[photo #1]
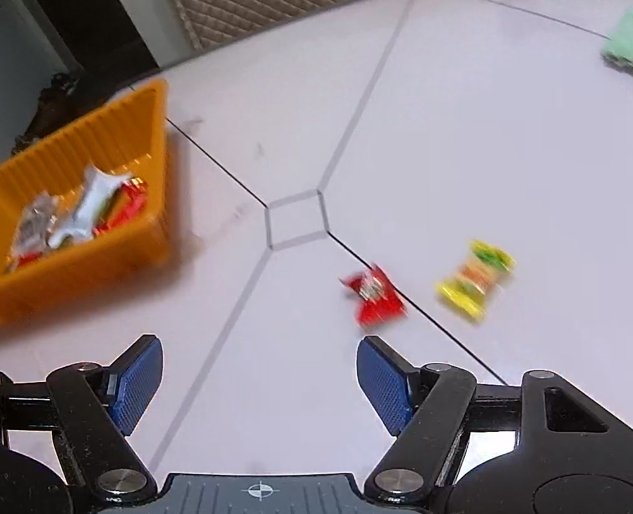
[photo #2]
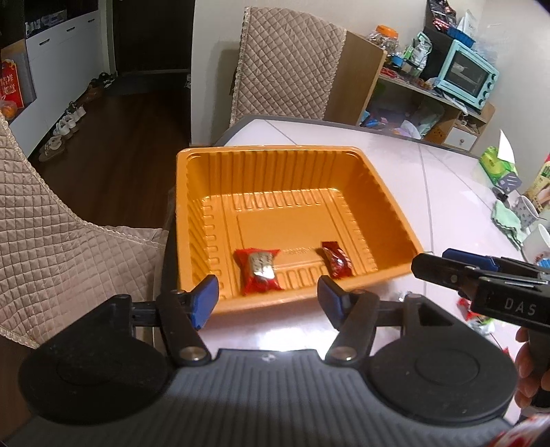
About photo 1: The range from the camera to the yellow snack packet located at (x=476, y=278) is 274 mm.
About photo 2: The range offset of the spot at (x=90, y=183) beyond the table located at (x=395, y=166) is 786 mm.
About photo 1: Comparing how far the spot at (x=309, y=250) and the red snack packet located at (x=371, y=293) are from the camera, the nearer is the red snack packet located at (x=371, y=293).
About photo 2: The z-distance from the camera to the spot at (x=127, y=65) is 2223 mm.
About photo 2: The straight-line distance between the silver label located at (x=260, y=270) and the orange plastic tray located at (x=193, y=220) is 90 mm.
